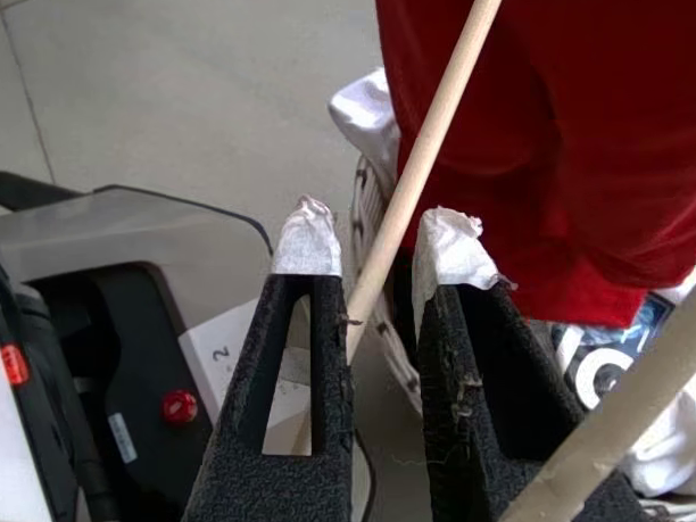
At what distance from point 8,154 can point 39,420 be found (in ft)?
2.386

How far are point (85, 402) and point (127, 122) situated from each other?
485 millimetres

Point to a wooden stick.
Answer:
[460,63]

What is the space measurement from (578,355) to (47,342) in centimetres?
33.8

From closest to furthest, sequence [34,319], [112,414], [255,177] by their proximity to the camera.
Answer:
[34,319] < [112,414] < [255,177]

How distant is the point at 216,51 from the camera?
3.292 ft

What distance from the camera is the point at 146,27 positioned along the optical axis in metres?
1.029

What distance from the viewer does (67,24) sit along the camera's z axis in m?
1.045

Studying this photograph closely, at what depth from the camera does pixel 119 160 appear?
962mm

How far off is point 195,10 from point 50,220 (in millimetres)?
486

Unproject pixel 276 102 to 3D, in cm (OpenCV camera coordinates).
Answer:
(-9.4, -20.9, 96.6)

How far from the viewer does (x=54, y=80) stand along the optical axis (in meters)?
1.016

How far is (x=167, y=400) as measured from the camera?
1.931ft

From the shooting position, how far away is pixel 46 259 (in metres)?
0.635

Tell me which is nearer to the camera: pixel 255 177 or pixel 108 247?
pixel 108 247

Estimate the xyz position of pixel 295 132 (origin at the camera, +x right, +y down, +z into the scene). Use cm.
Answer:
(-6.9, -16.6, 94.8)

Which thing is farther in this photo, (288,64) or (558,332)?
(288,64)

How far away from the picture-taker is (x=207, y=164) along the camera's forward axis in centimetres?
94.6
